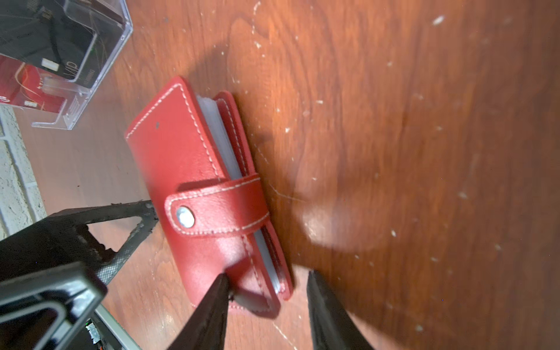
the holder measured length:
10.2 centimetres
